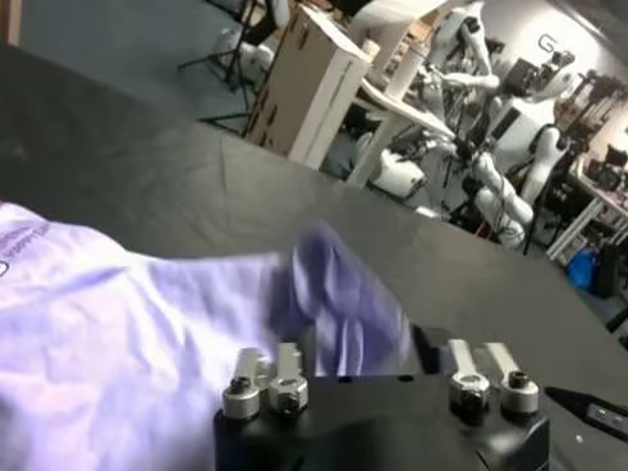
**Is the shirt at pixel x=95, y=359 more than 0.59 feet from where the picture was taken?**
Yes

**Is the spot at pixel x=426, y=263 more than 1.4 feet from where the picture was taken?**
Yes

**Is the spot at pixel x=325, y=63 more than 1.8 feet from where the picture was taken?**
Yes

**Is the spot at pixel x=228, y=62 more than 20 feet from where the picture was taken?**
No

**Is the spot at pixel x=475, y=209 more than 20 feet from where the picture was taken?**
No

